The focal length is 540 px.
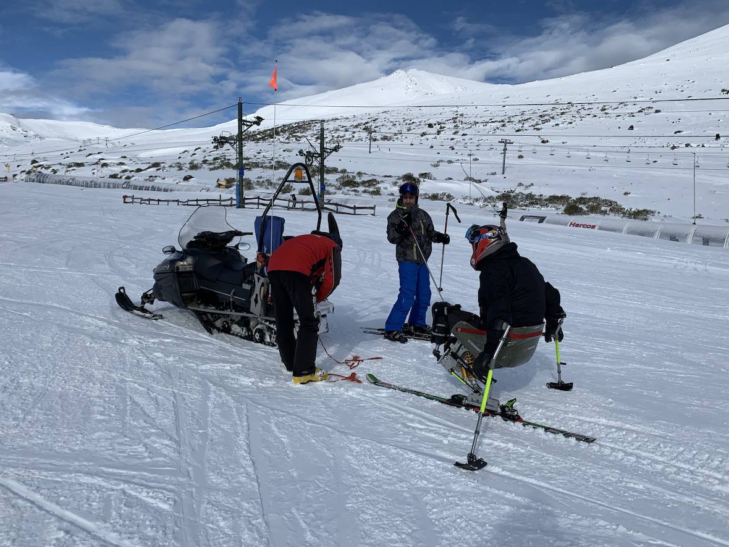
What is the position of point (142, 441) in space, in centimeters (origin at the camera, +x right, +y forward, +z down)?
(-149, 363, 112)

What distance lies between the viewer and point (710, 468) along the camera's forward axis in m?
3.68

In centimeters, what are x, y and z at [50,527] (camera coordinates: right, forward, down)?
(-155, 269, 126)

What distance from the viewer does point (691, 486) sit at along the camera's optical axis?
11.3 ft

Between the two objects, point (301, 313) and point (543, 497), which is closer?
point (543, 497)

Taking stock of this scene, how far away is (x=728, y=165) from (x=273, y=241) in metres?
36.1

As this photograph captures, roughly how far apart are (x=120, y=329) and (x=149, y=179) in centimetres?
4234

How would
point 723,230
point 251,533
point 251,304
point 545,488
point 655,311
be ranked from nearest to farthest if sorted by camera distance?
point 251,533
point 545,488
point 251,304
point 655,311
point 723,230

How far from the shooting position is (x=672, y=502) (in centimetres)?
325

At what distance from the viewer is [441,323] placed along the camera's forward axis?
15.8 ft

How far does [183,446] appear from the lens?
3.61 meters

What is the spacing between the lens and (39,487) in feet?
9.86

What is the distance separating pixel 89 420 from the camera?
3.89 meters

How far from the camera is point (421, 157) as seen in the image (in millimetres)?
45681

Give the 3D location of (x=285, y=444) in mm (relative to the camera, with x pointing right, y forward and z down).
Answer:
(-546, 3722, 1177)

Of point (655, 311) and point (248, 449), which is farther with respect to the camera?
point (655, 311)

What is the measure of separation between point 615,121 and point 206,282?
5384 centimetres

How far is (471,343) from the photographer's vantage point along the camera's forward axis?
14.6 feet

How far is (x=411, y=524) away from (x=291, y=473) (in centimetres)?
84

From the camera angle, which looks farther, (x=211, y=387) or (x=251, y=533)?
(x=211, y=387)

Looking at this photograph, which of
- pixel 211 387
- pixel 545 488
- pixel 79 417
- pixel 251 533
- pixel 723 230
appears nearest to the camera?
pixel 251 533

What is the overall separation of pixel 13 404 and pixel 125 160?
64987 millimetres

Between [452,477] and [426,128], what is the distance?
6500cm
